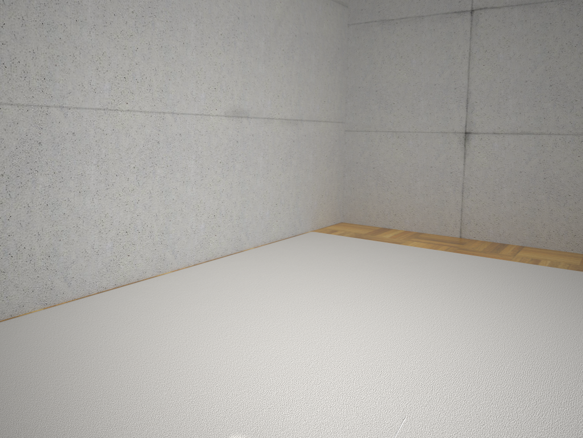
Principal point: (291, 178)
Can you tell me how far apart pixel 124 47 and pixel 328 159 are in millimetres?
2871

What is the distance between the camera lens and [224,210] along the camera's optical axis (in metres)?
4.25

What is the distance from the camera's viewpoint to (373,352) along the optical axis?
2470 millimetres

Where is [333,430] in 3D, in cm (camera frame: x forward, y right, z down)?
(182, 15, 91)

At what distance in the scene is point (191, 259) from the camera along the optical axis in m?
3.97

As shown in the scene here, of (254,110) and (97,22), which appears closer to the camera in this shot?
(97,22)

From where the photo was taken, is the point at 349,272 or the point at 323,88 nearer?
the point at 349,272

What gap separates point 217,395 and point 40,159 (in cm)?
174

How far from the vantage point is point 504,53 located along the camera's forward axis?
193 inches

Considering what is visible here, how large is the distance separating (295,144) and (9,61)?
285cm

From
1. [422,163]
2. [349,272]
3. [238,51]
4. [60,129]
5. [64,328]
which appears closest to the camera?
[64,328]

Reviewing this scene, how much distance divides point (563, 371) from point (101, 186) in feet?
9.11

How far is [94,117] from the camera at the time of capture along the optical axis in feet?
10.4

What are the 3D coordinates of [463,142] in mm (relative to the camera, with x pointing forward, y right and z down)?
(5179, 1766, -368)

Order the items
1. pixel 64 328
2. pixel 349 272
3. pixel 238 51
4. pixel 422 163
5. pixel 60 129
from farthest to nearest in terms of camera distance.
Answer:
pixel 422 163, pixel 238 51, pixel 349 272, pixel 60 129, pixel 64 328

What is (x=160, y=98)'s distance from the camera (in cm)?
360

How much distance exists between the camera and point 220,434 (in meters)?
1.77

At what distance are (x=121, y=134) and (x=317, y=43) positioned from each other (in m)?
2.66

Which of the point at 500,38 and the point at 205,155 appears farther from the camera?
the point at 500,38

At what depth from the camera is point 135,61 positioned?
134 inches

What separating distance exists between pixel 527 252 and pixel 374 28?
9.36 feet

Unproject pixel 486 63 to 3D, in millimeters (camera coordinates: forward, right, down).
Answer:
(4998, 1936, -1141)

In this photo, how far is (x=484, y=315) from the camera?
9.87 ft
